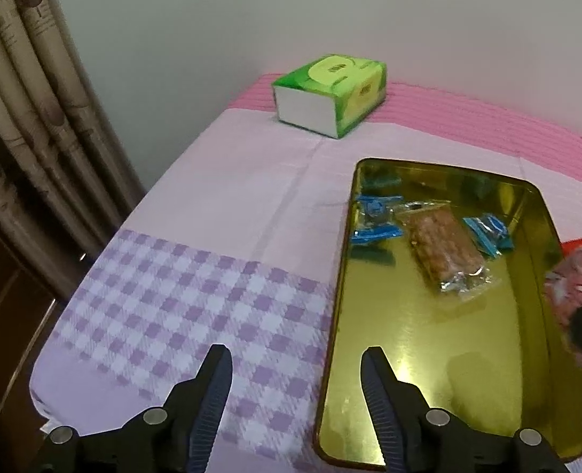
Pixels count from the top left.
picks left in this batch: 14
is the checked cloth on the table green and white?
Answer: No, it's purple and white.
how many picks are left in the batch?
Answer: There are 14 picks left in this batch.
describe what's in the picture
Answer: A gripper's dark fingers reach over a table with a purple and white checked cloth, a green and white box, and a dark-rimmed tray holding small blue items and a clear bag of something brown.
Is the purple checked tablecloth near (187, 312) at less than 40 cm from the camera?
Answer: yes
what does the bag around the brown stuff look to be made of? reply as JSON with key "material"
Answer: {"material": "clear plastic"}
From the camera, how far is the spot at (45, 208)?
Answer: 69.8 cm
